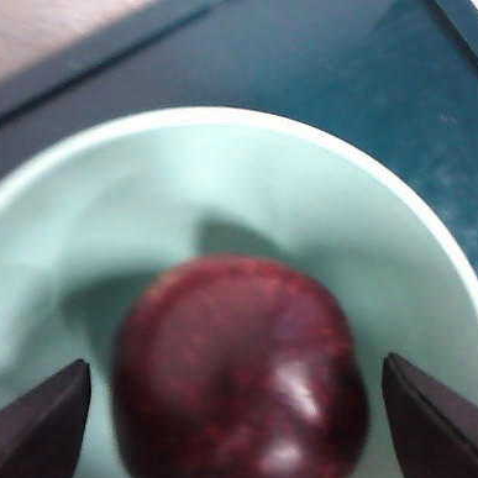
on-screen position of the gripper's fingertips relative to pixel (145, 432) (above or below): Above.
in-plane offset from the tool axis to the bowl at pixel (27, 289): 5.3cm to the left; 1.1cm up.
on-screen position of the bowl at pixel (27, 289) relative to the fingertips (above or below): Above.
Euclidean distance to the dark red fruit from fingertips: 1.9cm.
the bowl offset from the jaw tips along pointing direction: 1.9cm.
